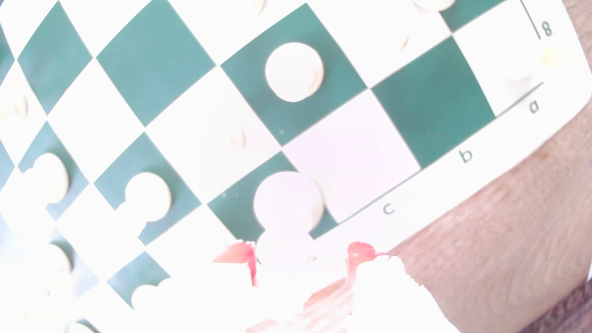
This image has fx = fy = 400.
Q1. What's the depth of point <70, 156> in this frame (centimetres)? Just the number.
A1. 14.1

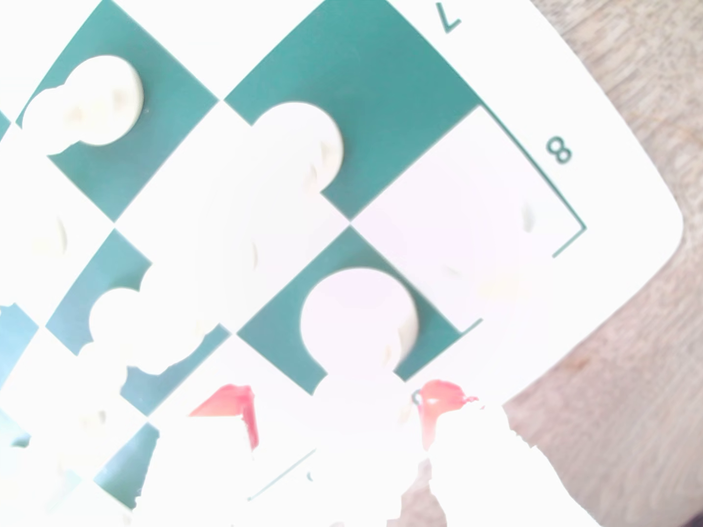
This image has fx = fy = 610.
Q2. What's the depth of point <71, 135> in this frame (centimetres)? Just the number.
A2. 10.1

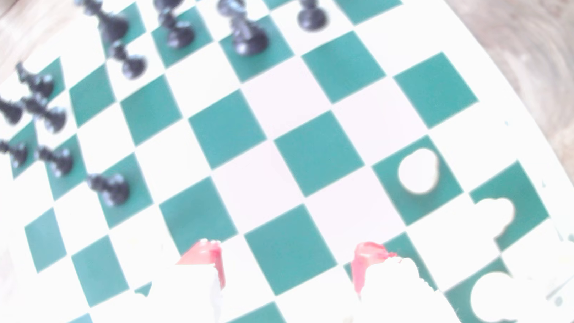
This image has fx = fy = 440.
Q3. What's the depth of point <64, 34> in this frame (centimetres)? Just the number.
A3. 28.2

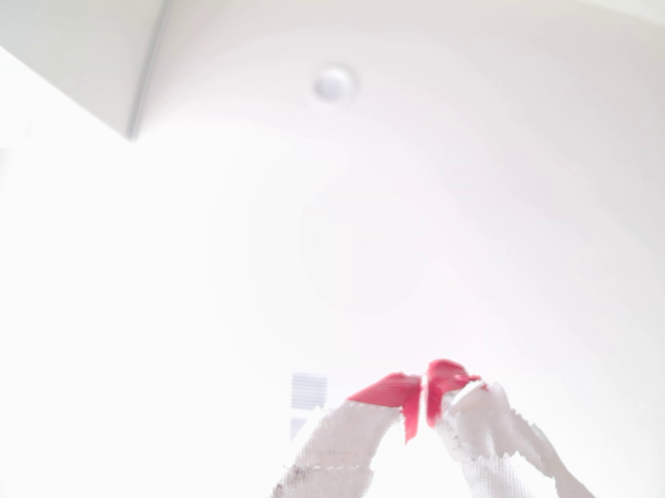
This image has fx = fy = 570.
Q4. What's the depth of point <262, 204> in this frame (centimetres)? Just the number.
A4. 58.9

